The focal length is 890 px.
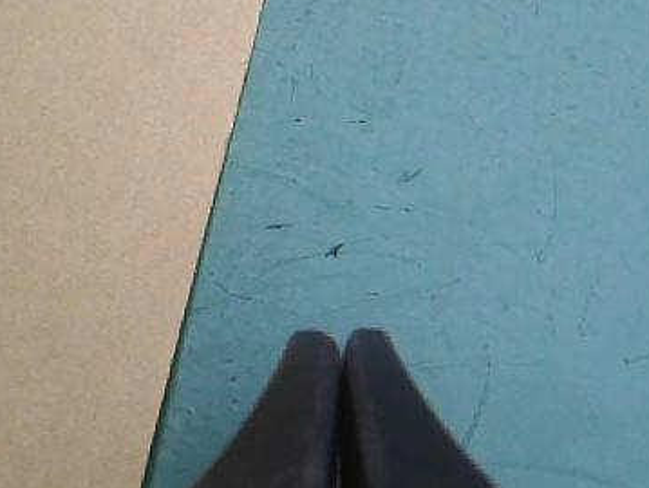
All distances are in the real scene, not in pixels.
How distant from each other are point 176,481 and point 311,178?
94 millimetres

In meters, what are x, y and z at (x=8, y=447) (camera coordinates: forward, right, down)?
(0.249, -0.085, 0.054)

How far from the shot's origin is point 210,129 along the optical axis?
271mm

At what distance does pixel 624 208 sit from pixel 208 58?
13.6 cm

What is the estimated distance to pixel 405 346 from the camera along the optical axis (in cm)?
26.2

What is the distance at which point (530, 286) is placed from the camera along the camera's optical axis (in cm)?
26.7

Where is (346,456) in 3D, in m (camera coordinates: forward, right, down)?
(0.104, 0.002, 0.024)

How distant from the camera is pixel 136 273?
260 millimetres

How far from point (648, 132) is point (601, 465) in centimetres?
10.2

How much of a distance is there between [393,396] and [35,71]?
207 millimetres

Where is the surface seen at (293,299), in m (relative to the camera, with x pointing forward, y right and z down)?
(0.263, -0.009, 0.016)

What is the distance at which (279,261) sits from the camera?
0.26 meters

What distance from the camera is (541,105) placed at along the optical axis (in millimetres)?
279

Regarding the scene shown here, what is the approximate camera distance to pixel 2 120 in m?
0.27

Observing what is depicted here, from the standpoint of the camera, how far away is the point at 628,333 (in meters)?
0.27

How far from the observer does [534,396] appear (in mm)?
262

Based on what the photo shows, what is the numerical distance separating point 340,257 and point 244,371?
43 millimetres

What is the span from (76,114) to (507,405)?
0.15 m
